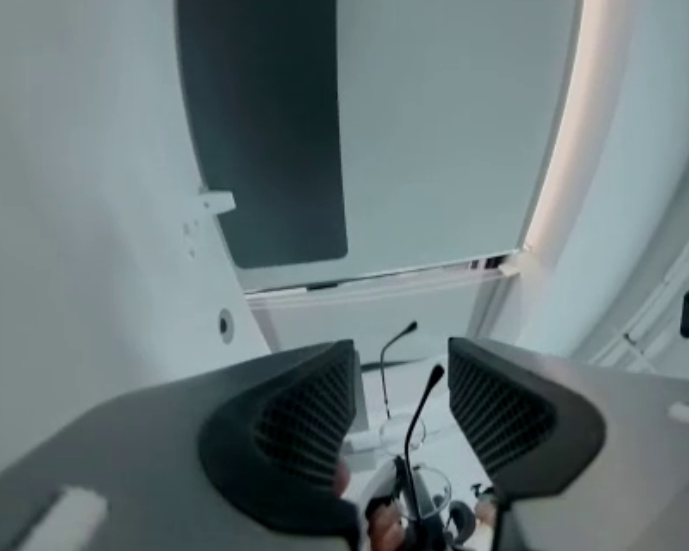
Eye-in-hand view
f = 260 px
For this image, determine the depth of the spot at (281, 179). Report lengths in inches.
Estimated at 17 inches.
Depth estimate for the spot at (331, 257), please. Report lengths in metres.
Around 0.55 metres.
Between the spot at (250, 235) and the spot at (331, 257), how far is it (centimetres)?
~17 centimetres
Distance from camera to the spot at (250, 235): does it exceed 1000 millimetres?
no
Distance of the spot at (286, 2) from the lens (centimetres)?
About 25 centimetres.
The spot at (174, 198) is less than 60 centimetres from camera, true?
yes
